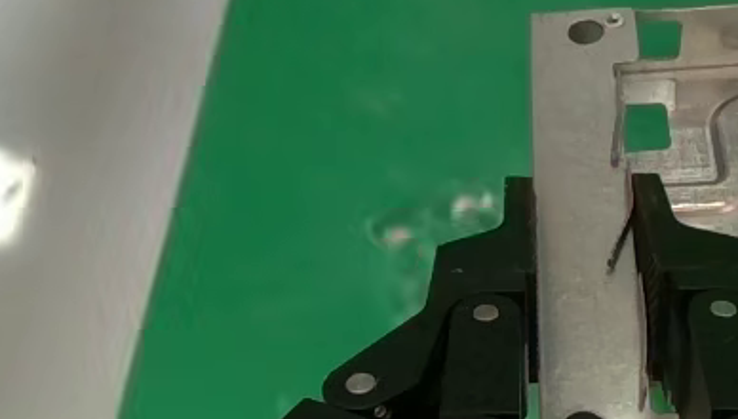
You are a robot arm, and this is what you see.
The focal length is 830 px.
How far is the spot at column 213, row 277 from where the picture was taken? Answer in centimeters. From where the picture was taken, the spot at column 213, row 277 is about 26.6 cm away.
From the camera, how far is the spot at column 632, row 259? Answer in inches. The spot at column 632, row 259 appears at a camera distance of 5.7 in.
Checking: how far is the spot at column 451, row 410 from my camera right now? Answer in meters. Relative to the camera, the spot at column 451, row 410 sits at a depth of 0.102 m.
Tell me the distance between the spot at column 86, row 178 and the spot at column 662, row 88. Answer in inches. A straight line from the spot at column 86, row 178 to the spot at column 662, row 88 would be 14.2 in long.
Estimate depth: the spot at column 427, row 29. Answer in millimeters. Relative to the camera, the spot at column 427, row 29 sits at a depth of 268 mm.
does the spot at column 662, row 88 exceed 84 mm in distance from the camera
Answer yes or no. Yes
